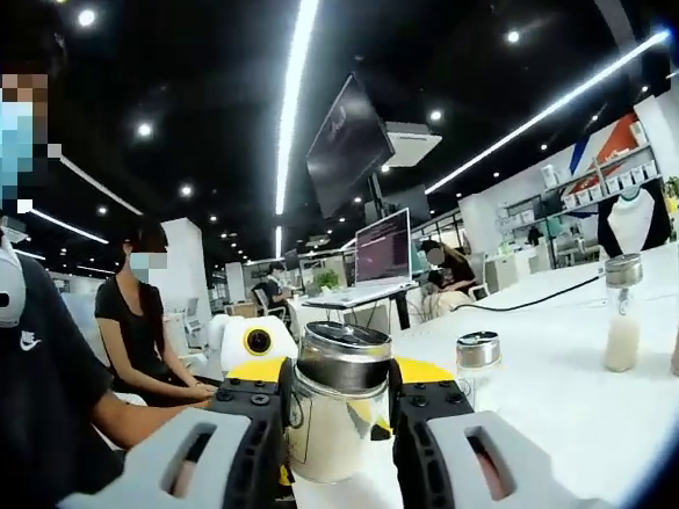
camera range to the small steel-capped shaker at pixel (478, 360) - 177 mm
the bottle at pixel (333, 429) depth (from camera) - 86 mm
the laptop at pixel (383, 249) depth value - 865 mm
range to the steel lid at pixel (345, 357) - 89 mm
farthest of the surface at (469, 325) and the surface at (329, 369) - the surface at (469, 325)
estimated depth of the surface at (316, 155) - 1069 mm
